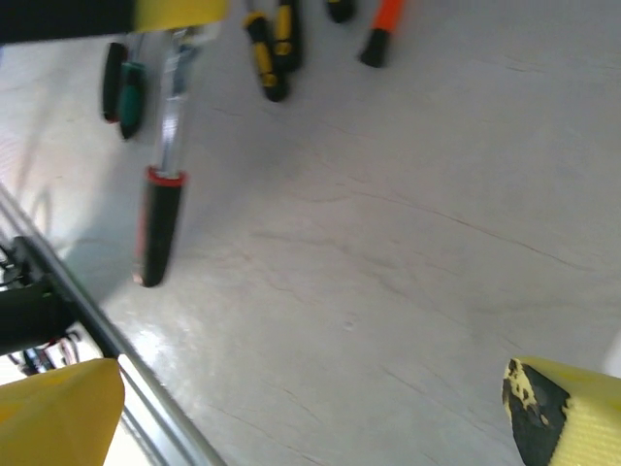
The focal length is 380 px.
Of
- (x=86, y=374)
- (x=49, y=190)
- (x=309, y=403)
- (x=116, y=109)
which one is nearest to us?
(x=86, y=374)

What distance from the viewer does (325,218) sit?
24.5 cm

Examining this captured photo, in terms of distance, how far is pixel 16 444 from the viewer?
0.061 m

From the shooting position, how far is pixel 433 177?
0.211 m

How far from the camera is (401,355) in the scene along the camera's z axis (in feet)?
0.736

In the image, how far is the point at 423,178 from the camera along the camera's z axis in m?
0.213

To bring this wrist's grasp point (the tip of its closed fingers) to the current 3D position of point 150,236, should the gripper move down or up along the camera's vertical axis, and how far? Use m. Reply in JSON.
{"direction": "up", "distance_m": 0.034}

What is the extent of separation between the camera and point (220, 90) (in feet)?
0.927

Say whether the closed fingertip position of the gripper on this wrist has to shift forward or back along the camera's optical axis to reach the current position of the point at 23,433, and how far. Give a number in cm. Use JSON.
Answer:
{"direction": "back", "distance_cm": 3.0}

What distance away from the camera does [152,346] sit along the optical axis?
335mm

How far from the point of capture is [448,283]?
8.24 inches

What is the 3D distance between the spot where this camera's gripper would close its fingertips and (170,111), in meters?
0.113

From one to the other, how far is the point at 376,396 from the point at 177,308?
177 millimetres

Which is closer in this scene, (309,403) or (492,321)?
(492,321)

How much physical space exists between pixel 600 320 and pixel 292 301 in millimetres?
169

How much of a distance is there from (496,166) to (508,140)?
0.014 m

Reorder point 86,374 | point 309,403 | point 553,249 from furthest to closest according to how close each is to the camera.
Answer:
point 309,403 → point 553,249 → point 86,374

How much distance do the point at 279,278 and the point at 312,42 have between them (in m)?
0.156

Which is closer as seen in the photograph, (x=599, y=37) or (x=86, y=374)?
(x=86, y=374)

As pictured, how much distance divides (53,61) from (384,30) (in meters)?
0.361

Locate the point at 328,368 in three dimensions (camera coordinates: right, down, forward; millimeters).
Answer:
(15, 88, 249)

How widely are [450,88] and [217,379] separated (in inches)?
10.20

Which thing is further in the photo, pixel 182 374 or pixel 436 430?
pixel 182 374

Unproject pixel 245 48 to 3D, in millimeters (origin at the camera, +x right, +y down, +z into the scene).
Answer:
(-43, -133, 270)

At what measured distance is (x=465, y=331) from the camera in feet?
0.676

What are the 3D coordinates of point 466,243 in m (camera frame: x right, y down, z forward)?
(0.086, 0.005, 0.204)

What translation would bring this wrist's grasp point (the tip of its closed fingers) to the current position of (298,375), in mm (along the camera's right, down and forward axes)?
(-7, 61, 168)
